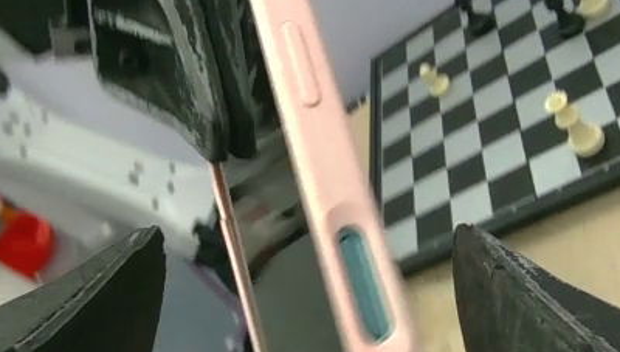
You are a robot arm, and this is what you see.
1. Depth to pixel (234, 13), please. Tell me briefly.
Pixel (234, 13) lies at roughly 158 millimeters from the camera.
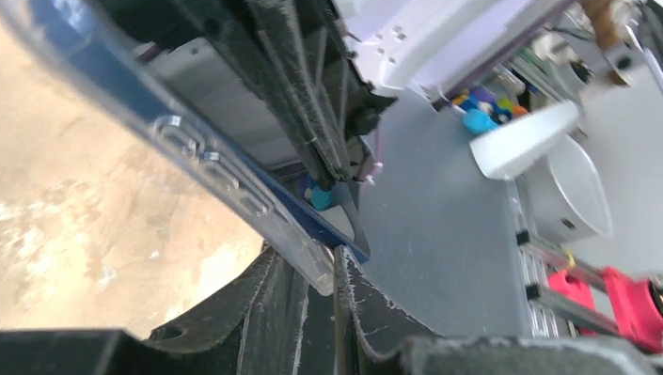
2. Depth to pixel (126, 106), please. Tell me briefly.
Pixel (126, 106) lies at roughly 68 millimeters from the camera.
